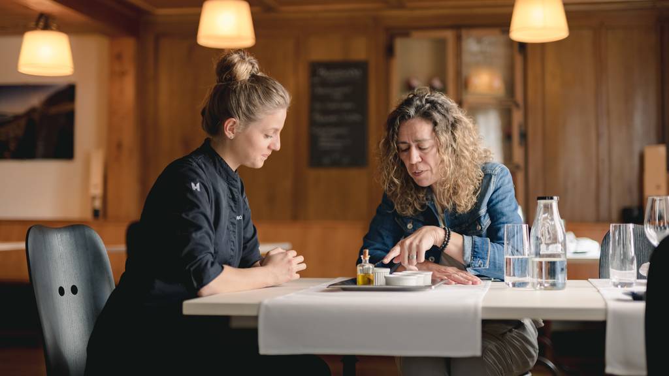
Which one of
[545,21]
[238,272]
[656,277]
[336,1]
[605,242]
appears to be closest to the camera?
[656,277]

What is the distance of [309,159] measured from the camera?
19.4 ft

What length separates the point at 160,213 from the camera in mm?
1910

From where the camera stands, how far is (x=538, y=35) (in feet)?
12.7

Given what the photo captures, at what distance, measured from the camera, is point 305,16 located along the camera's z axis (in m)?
5.90

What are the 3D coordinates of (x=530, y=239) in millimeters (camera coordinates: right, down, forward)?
(552, 147, 2068)

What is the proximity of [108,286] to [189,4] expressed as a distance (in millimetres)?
4015

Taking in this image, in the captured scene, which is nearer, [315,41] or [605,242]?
[605,242]

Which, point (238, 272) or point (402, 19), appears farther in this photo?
point (402, 19)

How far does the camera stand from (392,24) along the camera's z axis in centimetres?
581

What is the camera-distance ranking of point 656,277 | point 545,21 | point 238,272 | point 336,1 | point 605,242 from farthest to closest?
1. point 336,1
2. point 545,21
3. point 605,242
4. point 238,272
5. point 656,277

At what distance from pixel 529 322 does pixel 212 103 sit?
44.5 inches

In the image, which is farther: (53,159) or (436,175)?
(53,159)

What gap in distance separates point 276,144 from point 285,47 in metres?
3.83

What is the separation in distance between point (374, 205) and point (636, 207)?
77.7 inches

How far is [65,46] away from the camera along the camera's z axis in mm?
4453

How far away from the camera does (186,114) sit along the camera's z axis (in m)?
6.04

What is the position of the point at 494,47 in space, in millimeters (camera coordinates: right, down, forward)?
(1244, -1091, 5707)

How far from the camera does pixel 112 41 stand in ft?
19.9

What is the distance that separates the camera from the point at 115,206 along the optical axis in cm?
600

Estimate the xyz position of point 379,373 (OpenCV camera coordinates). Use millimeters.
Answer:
(262, 1086, 4297)

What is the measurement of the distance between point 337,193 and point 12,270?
2.78m

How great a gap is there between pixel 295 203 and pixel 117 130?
63.0 inches
